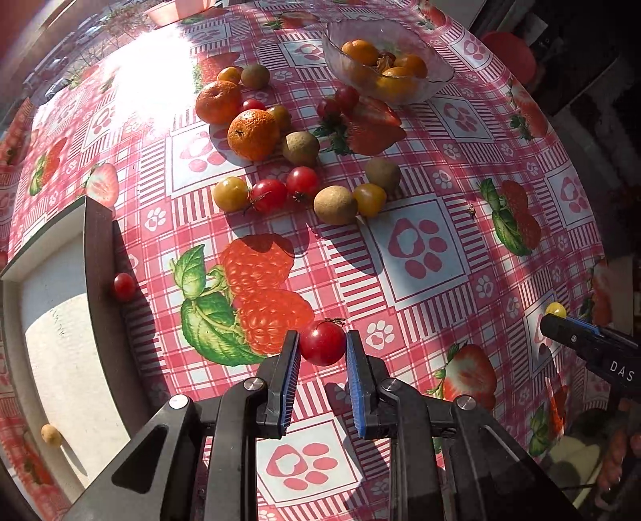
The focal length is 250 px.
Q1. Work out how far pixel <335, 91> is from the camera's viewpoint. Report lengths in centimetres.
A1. Estimated at 16 centimeters.

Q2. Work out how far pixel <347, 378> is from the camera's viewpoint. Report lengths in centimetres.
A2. Estimated at 14 centimeters.

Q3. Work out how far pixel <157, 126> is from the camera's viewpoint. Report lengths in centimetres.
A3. Estimated at 16 centimeters.

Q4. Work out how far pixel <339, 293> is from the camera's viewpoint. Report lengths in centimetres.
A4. Estimated at 15 centimeters.

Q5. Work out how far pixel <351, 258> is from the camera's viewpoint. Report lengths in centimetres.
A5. Estimated at 15 centimeters.

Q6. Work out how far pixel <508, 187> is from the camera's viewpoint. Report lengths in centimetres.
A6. Estimated at 18 centimeters.

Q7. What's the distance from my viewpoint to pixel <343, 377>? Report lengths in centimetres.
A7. Pixel <343, 377> sits about 14 centimeters away.

